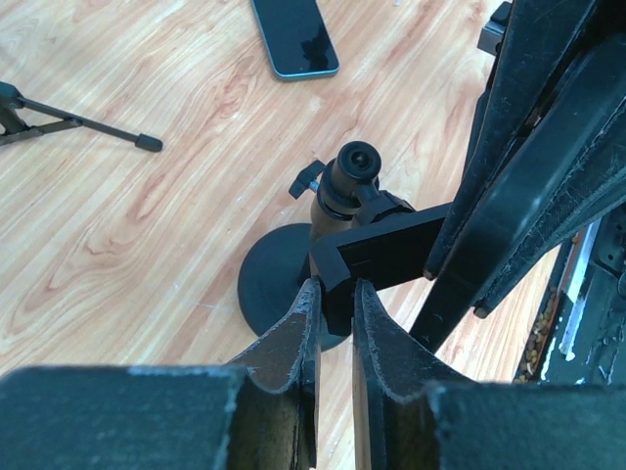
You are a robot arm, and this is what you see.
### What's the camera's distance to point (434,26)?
19.6 in

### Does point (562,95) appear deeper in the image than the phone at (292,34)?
no

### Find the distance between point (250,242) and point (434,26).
13.6 in

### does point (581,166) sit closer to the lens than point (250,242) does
yes

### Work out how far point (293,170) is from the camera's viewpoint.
16.0 in

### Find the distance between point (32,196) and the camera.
14.5 in

